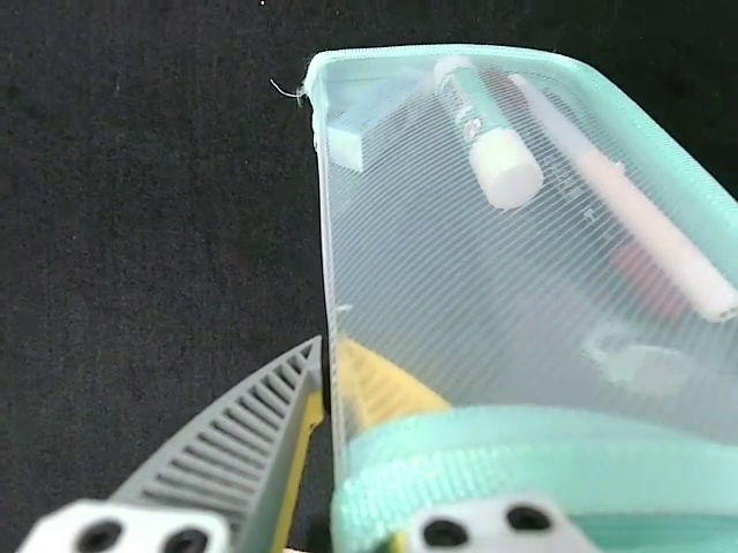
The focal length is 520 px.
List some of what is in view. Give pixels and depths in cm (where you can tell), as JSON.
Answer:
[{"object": "blue block", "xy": [363, 121], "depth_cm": 23.2}, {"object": "long pale pen", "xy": [646, 225], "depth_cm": 18.3}, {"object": "white-capped stick", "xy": [490, 143]}, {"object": "pouch", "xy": [484, 289]}]

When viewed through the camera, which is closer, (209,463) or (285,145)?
(209,463)

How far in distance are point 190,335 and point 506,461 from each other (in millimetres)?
217

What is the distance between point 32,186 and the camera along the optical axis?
261 millimetres

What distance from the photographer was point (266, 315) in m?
0.264

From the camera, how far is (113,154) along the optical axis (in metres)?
0.259

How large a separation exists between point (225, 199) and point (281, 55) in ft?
0.246

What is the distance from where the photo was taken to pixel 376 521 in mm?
74

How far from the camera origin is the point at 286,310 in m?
0.263

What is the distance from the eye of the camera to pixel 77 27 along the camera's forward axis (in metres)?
0.253

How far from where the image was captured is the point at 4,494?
10.92 inches

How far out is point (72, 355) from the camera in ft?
0.883

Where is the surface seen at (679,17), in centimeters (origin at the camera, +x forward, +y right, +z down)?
(24.6, 14.8, -12.2)

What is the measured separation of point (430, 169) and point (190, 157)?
0.393 ft

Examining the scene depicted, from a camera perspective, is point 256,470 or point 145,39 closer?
point 256,470

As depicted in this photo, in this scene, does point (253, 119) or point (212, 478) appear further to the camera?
point (253, 119)

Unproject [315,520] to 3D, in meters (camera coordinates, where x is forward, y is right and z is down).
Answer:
(0.264, -0.027, 0.124)

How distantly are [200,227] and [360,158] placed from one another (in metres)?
0.091
